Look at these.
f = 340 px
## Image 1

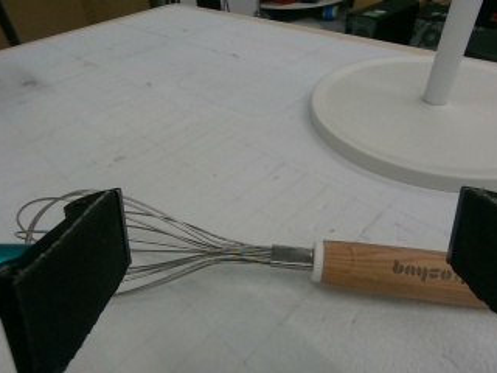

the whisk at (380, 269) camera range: 0.15 m.
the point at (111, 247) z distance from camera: 0.08 m.
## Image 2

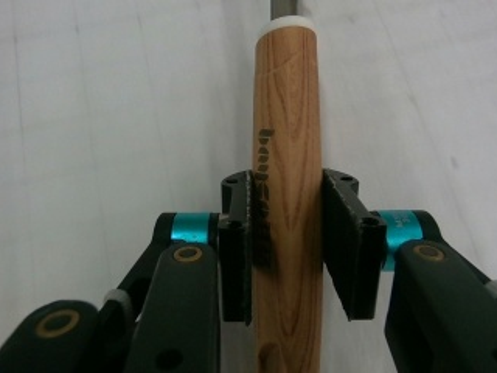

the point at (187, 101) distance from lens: 0.12 m.
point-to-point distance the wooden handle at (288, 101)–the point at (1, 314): 0.11 m.
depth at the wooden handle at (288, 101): 0.09 m.
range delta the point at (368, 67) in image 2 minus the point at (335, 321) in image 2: 0.02 m.
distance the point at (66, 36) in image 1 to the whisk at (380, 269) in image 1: 0.62 m.
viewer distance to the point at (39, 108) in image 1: 0.36 m.
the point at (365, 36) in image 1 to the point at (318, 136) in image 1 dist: 1.40 m.
